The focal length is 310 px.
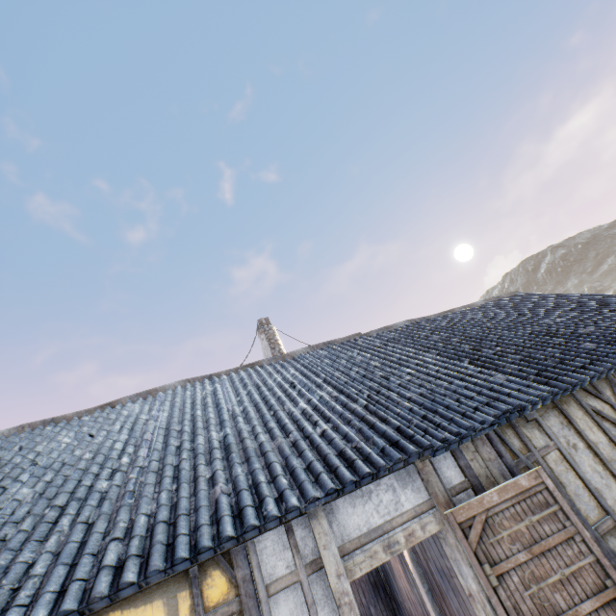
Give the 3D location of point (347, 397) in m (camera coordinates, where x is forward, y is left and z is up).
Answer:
(4.71, -0.61, -1.36)

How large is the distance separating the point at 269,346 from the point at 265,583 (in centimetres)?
842

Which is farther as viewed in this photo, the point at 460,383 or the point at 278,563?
the point at 460,383

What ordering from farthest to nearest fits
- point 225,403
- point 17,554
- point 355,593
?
point 355,593 > point 225,403 > point 17,554

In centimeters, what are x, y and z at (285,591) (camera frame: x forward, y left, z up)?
(283, 21, -260)

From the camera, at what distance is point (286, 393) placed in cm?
526

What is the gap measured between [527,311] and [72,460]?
960 centimetres

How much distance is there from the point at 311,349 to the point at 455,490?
448 centimetres

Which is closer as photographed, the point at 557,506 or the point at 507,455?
the point at 557,506

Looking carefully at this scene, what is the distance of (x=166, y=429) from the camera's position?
4.70 m

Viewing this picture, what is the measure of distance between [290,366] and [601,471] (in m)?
5.13

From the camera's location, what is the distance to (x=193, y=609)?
2.67 m

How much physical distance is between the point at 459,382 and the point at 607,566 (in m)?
2.14

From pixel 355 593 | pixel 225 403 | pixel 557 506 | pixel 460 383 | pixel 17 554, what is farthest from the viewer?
pixel 355 593

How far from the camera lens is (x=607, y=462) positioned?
13.1 feet

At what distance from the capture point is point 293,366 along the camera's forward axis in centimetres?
672

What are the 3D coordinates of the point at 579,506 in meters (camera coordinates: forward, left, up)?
(3.66, -3.23, -2.36)

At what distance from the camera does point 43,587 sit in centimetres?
237

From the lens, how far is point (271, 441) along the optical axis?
3857 mm

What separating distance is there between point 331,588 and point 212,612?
41.8 inches

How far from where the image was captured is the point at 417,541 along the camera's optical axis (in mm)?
3191

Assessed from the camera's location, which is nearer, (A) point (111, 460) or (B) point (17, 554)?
(B) point (17, 554)

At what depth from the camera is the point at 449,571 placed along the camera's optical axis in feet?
15.1
